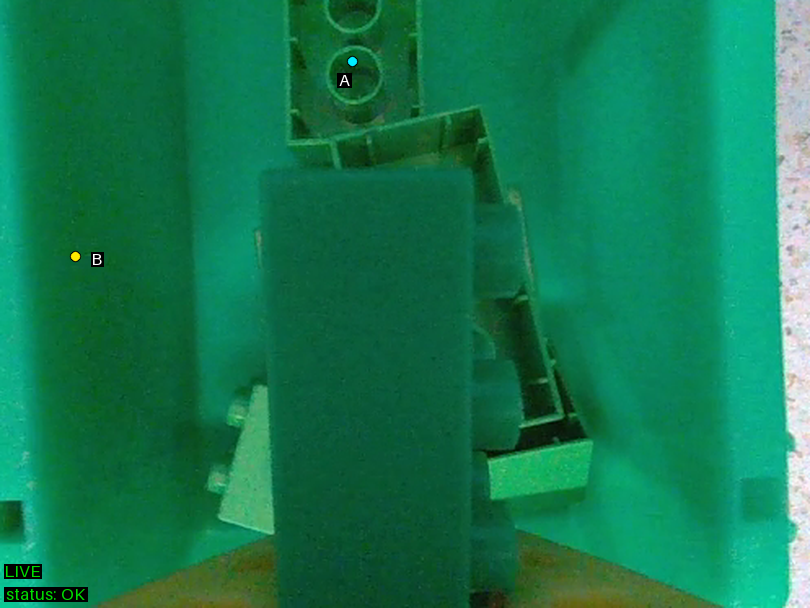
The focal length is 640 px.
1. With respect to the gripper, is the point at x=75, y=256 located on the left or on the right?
Left
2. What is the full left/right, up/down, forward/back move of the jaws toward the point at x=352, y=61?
1.0 cm left, 6.2 cm up, 9.2 cm forward
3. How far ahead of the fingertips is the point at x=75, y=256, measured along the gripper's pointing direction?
3.3 cm
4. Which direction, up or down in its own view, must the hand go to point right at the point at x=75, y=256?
Up
